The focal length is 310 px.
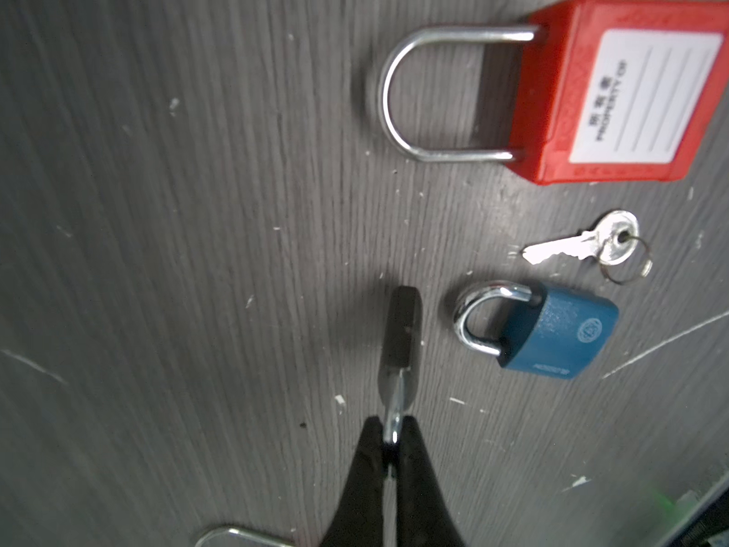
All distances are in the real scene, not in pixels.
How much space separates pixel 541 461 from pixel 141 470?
0.717 feet

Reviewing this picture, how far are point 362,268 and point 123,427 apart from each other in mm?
130

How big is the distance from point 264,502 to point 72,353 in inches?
4.82

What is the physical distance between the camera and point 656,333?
13.4 cm

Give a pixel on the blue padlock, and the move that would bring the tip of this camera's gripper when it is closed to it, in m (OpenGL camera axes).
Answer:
(555, 332), offset (0.066, 0.027, -0.015)

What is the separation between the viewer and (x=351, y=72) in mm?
82

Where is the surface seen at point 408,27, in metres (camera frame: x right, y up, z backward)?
(0.012, 0.060, -0.077)

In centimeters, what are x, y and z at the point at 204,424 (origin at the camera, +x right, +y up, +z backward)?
(-7.3, -6.4, -14.9)

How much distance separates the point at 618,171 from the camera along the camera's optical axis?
0.076m

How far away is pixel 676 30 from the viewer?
0.061m

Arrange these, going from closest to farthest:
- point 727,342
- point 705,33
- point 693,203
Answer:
point 705,33
point 693,203
point 727,342

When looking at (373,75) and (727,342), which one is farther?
(727,342)

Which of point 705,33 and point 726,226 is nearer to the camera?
point 705,33

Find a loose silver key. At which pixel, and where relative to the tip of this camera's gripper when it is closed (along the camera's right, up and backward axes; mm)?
[579, 246], offset (74, 57, -13)

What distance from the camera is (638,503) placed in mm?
217

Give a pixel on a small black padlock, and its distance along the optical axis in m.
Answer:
(403,322), 0.094 m

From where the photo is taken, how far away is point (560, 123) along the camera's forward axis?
0.229 feet

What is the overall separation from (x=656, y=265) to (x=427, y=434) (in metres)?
0.127

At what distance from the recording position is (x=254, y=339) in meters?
0.126

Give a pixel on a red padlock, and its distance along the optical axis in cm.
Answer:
[626,90], 6.7 cm

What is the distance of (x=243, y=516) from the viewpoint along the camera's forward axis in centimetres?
19.0
